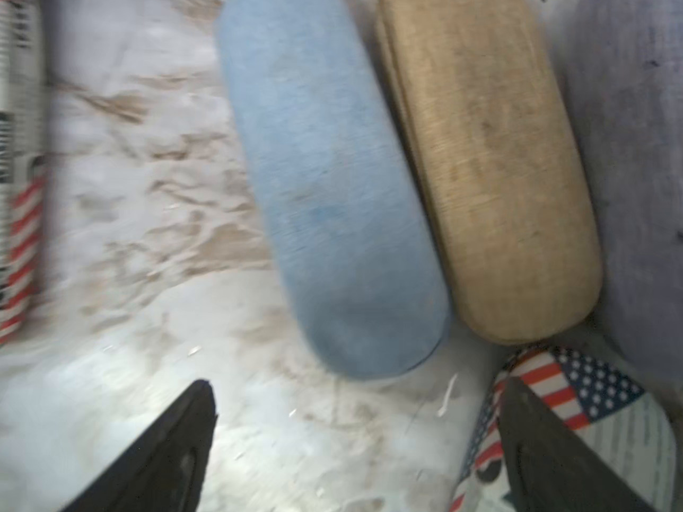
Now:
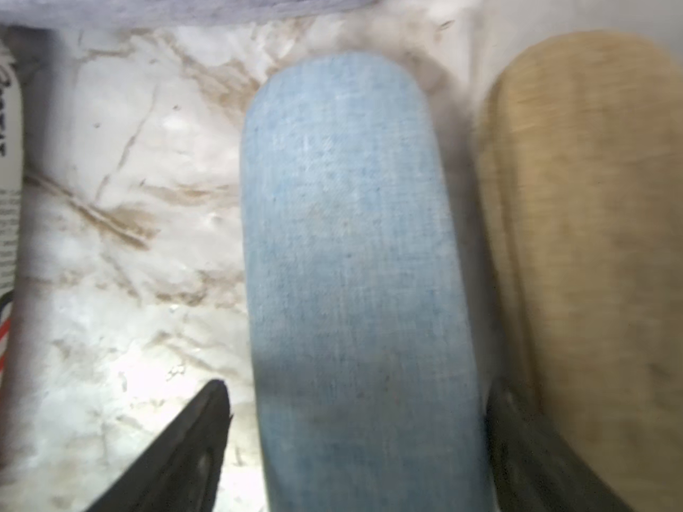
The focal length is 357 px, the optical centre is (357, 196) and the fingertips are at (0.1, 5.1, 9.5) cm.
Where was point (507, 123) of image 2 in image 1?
out of view
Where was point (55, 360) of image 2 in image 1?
[77, 209]
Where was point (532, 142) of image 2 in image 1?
[401, 1]
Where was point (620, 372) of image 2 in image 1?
[465, 130]
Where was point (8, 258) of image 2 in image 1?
[37, 130]
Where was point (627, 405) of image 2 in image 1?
[470, 150]
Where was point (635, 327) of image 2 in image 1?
[472, 102]
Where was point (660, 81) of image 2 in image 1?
out of view
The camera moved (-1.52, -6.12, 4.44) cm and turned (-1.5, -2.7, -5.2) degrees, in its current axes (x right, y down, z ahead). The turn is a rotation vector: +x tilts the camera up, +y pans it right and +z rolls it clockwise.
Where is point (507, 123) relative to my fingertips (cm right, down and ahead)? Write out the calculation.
Match in image 1: out of view, so can't triangulate
Depth ~ 10.1 cm
Right of the camera ~ 4.2 cm
Down from the camera ~ -1.9 cm
Offset = (right, down, depth) - fingertips = (4.2, -1.9, 10.1) - (0.1, 5.1, 9.5) = (4.1, -7.0, 0.6) cm
Would the fingertips close on that exact spot? no
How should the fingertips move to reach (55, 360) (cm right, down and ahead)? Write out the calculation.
Match in image 1: (77, 209)
Lens distortion: small
Without the rotation = (77, 209) rotated by (1.5, 2.7, 5.2) degrees = (104, 176)
Parallax in y = 176 - 360 = -184 px
Pixels from centre = 176 - 196 = -20 px
Depth = (focal length * move down - pixels from centre * move ahead) / parallax = (357 * (-6.12) - (-20) * 4.44) / (-184) = (-2184.84 - (-88.8)) / (-184) = -2096.04 / (-184) = 11.4 cm
Right of the camera ~ -9.6 cm
Down from the camera ~ 4.9 cm
Offset = (right, down, depth) - fingertips = (-9.6, 4.9, 11.4) - (0.1, 5.1, 9.5) = (-9.7, -0.2, 1.9) cm
Would the fingertips close on that exact spot? no
